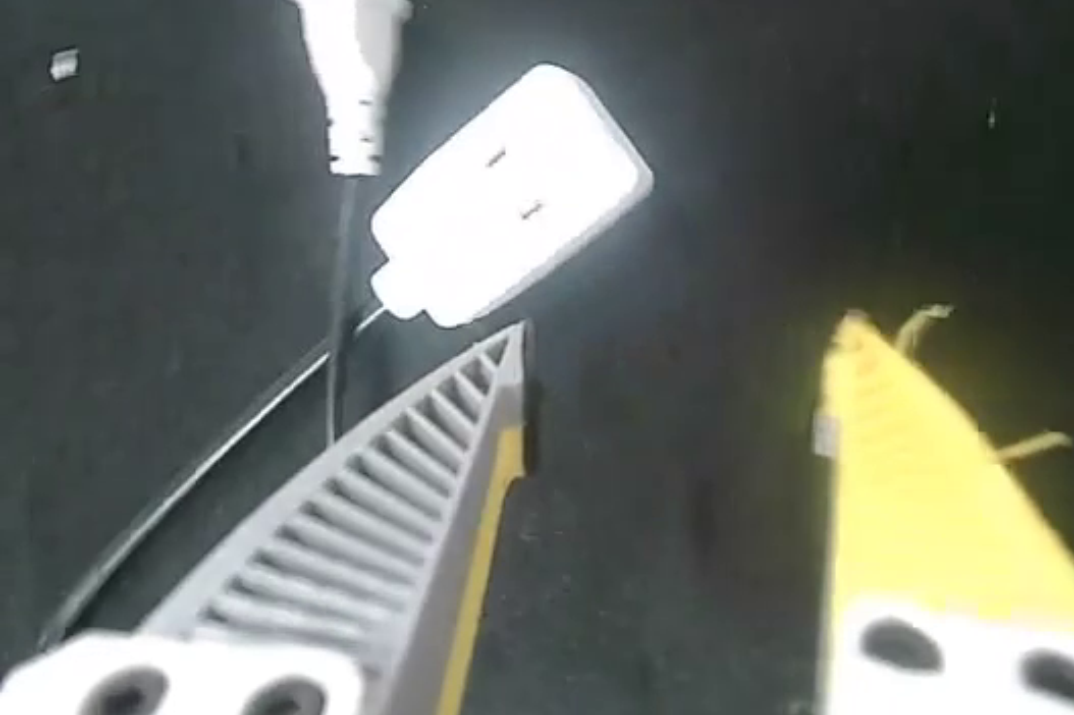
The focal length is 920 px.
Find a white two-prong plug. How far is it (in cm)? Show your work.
Pixel: (349, 33)
Edge pixels: (308, 50), (403, 26)
Size in the image = sqrt((403 - 308)^2 + (50 - 26)^2) = 98 px
Real size: about 2.0 cm
Distance from the camera = focal length * real size / size in the image = 920 * 2.0 / 98 = 18.8 cm
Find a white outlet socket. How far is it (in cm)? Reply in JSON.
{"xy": [512, 194], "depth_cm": 17.2}
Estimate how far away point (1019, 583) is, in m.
0.081
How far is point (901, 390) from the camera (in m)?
0.113
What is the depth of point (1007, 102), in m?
0.177
